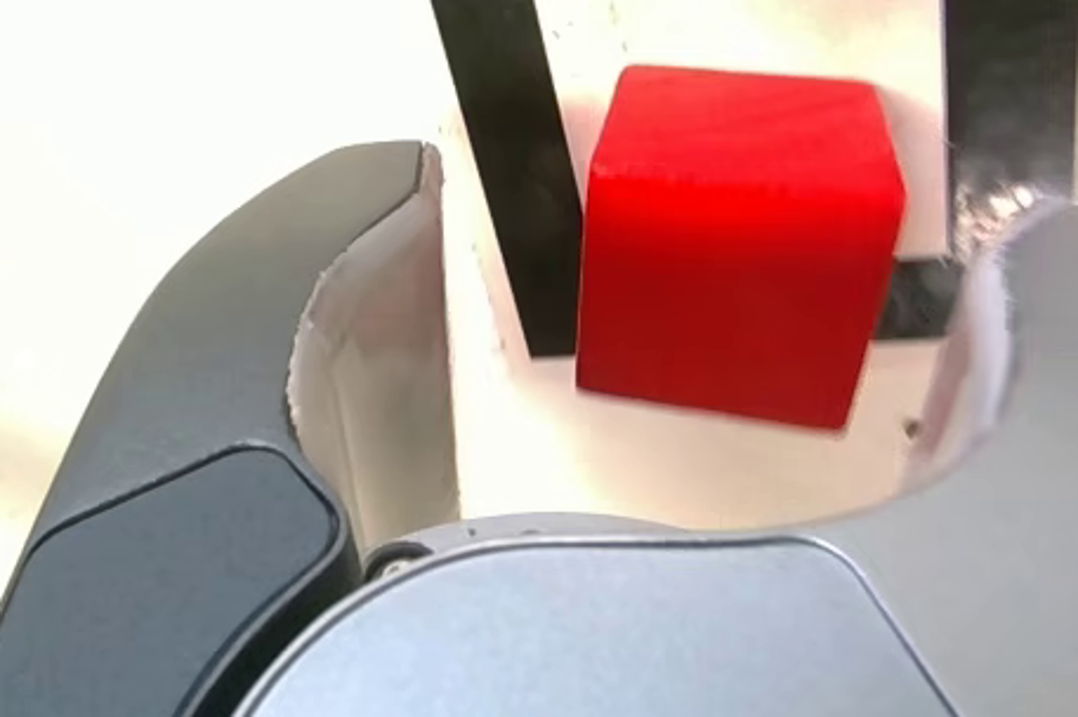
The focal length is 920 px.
Give your best guess for how wide the red cube seen at x=737, y=246 is. Answer: For the red cube seen at x=737, y=246, the width is 0.039 metres.
How far back from the lens is the red cube seen at x=737, y=246? Answer: In camera coordinates, the red cube seen at x=737, y=246 has a depth of 0.121 metres.
